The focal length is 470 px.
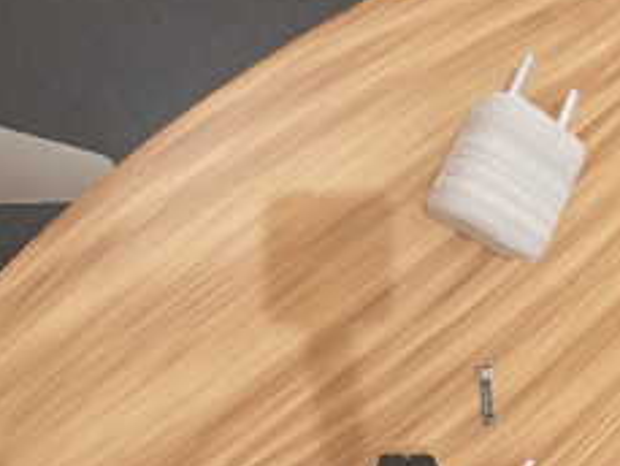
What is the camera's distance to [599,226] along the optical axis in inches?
5.59

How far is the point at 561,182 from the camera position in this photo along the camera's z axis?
0.11m

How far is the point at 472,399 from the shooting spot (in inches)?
5.55

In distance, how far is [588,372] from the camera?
14.6cm

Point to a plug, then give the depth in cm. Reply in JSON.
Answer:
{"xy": [510, 172], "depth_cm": 11.1}

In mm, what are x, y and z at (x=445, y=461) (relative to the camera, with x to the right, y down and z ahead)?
(44, 79, 142)

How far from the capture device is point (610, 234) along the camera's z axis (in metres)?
0.14

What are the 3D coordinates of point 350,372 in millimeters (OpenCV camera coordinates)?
(12, 42, 136)

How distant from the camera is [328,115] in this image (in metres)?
0.13

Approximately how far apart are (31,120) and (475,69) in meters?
0.96

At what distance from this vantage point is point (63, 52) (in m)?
0.83

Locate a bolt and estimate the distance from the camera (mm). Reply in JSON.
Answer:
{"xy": [485, 394], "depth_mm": 137}

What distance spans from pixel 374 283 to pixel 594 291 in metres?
0.08

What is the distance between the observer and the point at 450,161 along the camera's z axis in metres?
0.12
